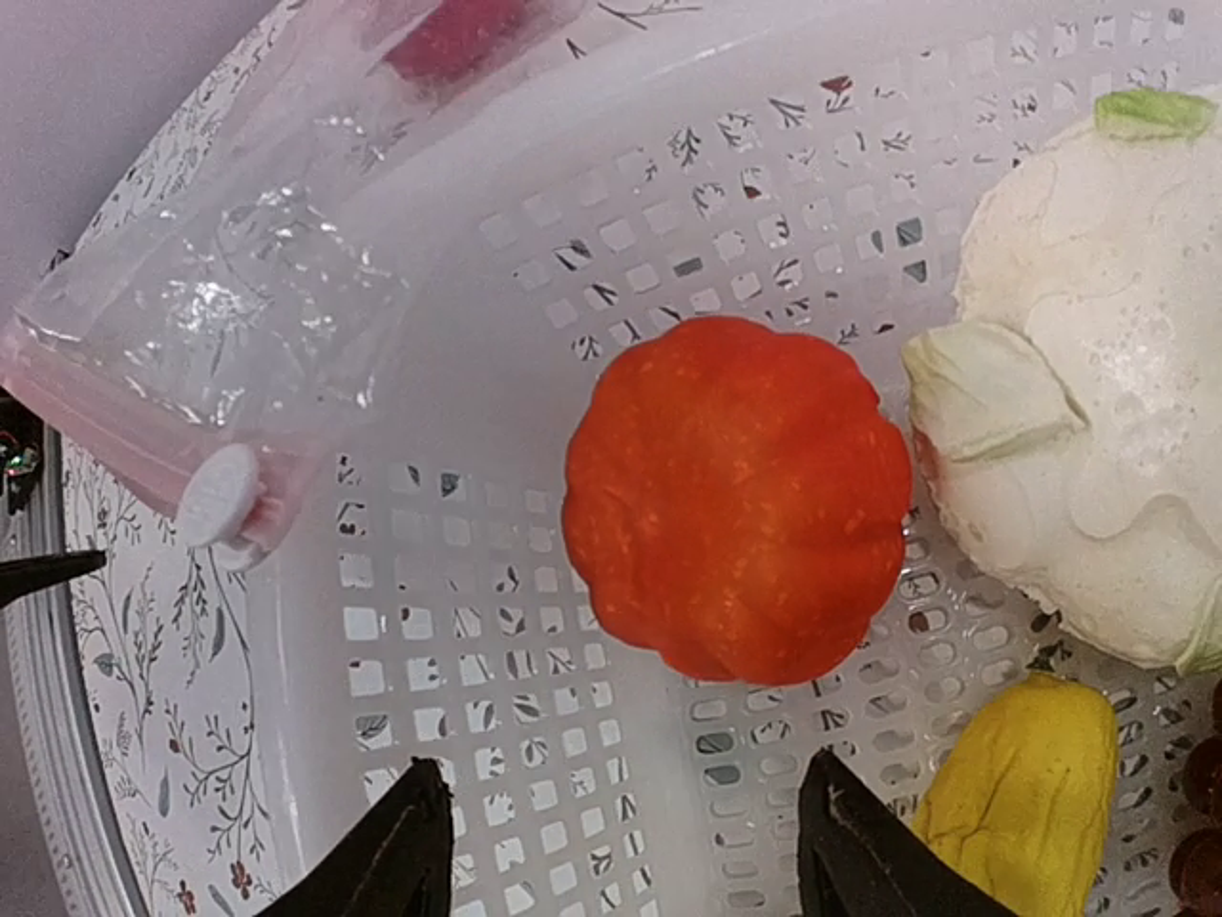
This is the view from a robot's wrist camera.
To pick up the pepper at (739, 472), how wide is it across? About 6.8 cm.
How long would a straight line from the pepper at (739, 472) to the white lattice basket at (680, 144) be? About 6.2 cm.
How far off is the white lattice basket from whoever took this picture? About 11.3 cm.
